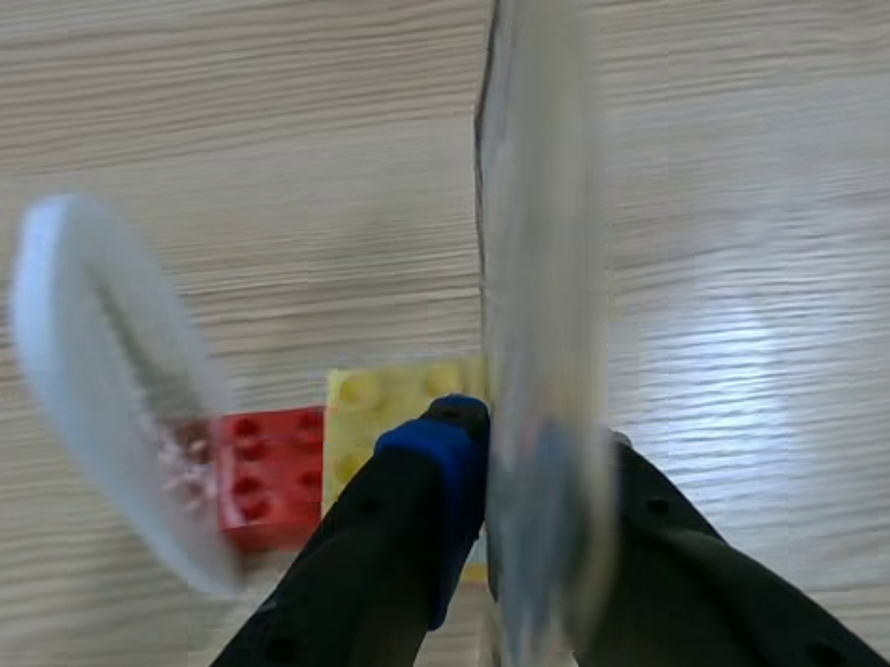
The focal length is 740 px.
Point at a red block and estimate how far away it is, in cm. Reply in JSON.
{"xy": [271, 451], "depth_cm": 18.7}
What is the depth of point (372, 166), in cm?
25.3
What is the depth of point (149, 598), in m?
0.199
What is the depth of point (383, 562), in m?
0.086
